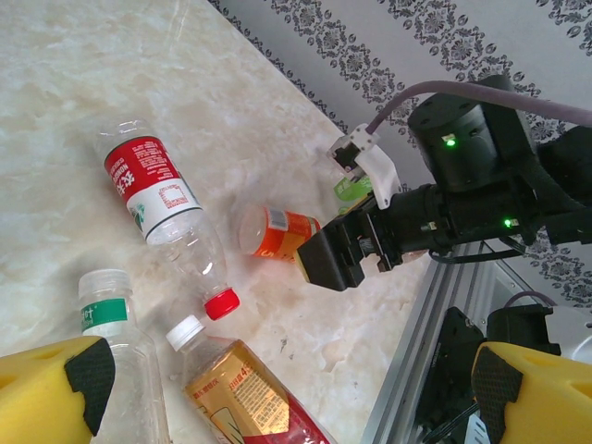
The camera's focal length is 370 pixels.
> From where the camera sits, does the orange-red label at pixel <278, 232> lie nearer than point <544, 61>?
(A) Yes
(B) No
(A)
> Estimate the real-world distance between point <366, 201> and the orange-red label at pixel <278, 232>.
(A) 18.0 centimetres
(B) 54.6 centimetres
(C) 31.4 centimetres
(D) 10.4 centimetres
(D)
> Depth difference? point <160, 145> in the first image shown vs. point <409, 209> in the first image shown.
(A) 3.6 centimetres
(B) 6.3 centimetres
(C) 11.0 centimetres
(B)
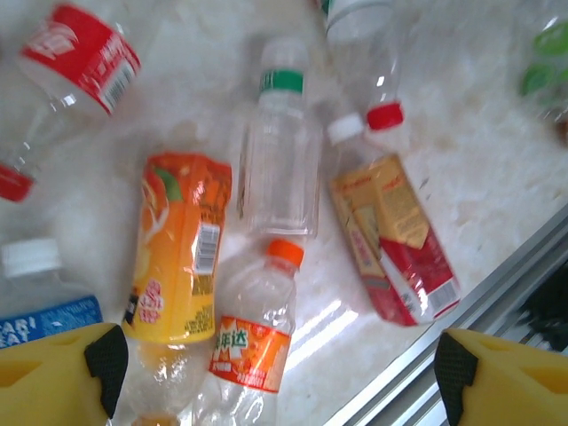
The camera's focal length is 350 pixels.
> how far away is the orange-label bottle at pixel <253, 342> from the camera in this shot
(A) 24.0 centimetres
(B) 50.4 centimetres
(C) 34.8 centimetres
(A)
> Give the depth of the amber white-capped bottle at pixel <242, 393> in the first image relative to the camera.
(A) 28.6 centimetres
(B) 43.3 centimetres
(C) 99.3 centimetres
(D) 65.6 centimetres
(A)
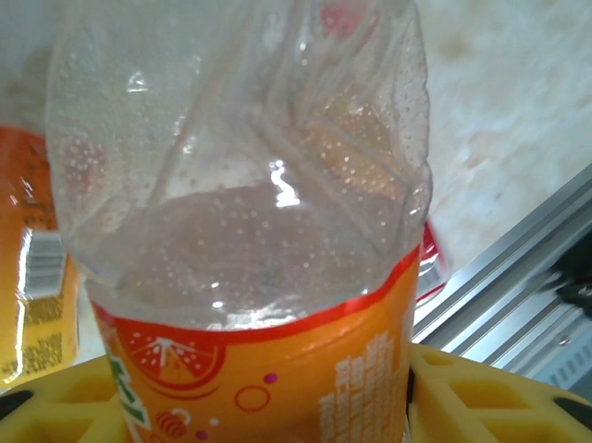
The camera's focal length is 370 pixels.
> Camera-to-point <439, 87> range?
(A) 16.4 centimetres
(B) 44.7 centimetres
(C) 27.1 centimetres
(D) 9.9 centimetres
(C)
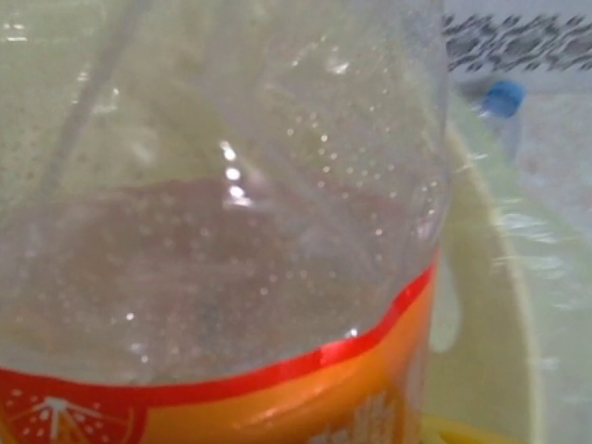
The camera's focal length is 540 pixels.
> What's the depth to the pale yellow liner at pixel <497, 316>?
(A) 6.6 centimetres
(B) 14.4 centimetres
(B)
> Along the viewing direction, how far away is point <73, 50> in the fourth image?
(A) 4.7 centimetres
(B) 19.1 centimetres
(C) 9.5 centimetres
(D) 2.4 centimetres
(B)
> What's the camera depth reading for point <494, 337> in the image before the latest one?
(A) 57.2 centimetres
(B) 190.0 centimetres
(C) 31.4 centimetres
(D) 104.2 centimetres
(C)
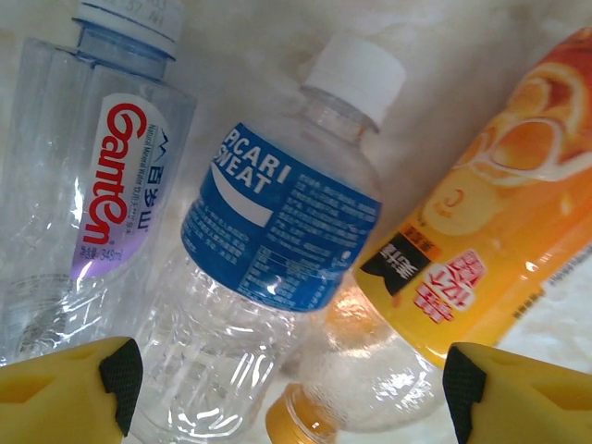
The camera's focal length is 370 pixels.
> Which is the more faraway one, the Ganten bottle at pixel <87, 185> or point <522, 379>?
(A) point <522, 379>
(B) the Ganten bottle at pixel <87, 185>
(B)
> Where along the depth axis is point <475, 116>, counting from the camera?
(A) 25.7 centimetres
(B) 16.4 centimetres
(B)
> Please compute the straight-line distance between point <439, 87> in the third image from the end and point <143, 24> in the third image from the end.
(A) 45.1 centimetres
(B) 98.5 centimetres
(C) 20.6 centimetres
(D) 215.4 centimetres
(C)
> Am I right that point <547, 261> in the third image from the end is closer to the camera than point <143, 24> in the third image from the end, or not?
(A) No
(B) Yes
(A)
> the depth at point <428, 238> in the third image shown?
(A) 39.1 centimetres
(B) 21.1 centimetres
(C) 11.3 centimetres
(B)
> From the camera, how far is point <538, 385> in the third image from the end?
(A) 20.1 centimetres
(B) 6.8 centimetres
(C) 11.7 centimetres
(B)
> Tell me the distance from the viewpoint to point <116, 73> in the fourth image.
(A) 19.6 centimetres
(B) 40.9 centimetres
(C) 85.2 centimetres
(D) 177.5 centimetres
(A)
